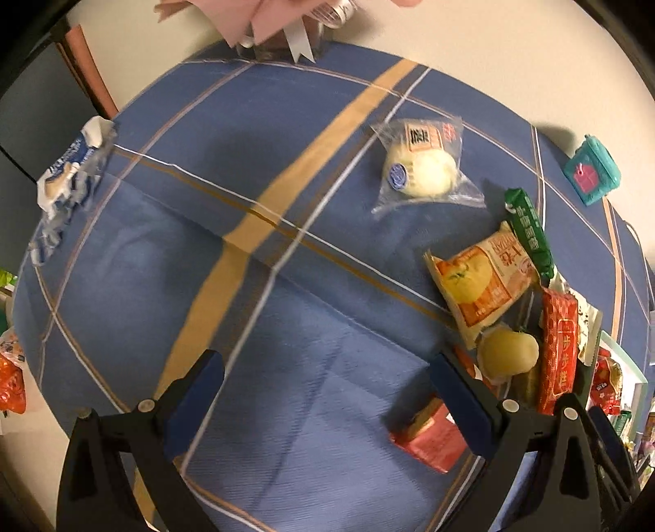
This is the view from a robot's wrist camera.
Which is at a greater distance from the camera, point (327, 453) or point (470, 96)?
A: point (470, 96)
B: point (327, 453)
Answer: A
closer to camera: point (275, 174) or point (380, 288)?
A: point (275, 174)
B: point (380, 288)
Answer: B
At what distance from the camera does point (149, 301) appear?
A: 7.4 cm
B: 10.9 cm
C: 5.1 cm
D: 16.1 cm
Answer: D
